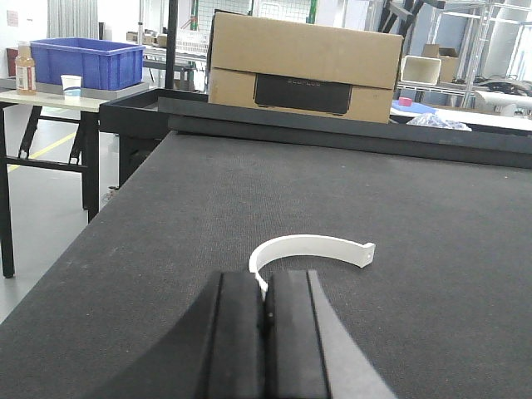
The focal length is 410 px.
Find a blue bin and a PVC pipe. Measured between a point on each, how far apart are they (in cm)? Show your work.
Blue bin: pixel (86, 62), depth ≈ 149.2 cm
PVC pipe: pixel (311, 244), depth ≈ 48.3 cm
Gap in the image plane ≈ 83.6 cm
Depth gap = 149.2 − 48.3 = 100.9 cm
Total distance = √(gap in the image plane² + depth gap²) = √(83.6² + 100.9²) = 131.0 cm
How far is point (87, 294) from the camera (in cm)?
37.8
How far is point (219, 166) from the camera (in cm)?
78.4
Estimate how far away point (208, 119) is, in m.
0.994
